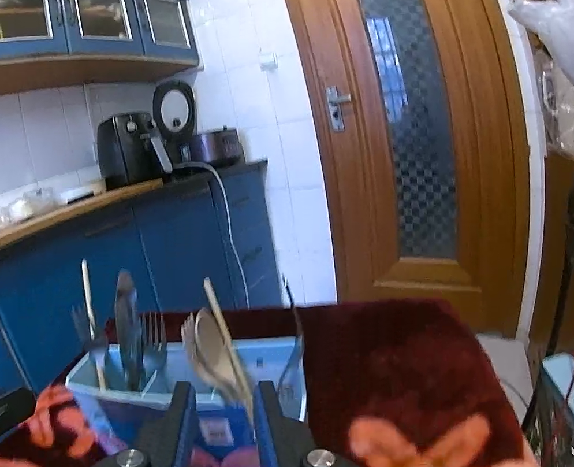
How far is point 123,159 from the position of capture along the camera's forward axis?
113.6cm

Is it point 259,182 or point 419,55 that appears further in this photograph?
point 259,182

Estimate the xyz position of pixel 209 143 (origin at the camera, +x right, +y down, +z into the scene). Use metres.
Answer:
(-0.303, -0.380, 1.411)

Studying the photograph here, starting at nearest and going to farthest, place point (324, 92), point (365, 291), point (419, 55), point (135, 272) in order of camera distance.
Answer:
point (135, 272) < point (419, 55) < point (324, 92) < point (365, 291)

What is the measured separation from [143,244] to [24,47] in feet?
2.506

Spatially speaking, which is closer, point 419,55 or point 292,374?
point 292,374

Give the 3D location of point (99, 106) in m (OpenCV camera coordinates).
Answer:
(-0.792, -0.608, 1.351)

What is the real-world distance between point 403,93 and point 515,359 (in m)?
1.125

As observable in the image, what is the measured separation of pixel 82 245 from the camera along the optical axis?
0.772 m

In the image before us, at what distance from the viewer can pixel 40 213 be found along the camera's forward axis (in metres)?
0.918

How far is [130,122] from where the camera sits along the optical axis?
1154 mm

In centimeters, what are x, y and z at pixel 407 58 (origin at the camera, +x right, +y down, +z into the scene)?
(49.0, -69.2, 121.1)

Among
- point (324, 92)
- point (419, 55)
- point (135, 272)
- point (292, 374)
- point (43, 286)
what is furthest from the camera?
point (324, 92)

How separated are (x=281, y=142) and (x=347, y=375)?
130.3 cm

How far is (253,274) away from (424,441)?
128.3 cm

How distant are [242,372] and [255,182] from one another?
134.7cm

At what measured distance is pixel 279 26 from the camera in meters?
1.368

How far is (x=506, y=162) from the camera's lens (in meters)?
1.168

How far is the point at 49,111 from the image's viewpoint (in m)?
1.136

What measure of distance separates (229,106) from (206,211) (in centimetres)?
63.0

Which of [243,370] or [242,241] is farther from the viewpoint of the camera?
[242,241]

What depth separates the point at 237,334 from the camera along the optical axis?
48.9cm

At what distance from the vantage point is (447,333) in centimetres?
41.4
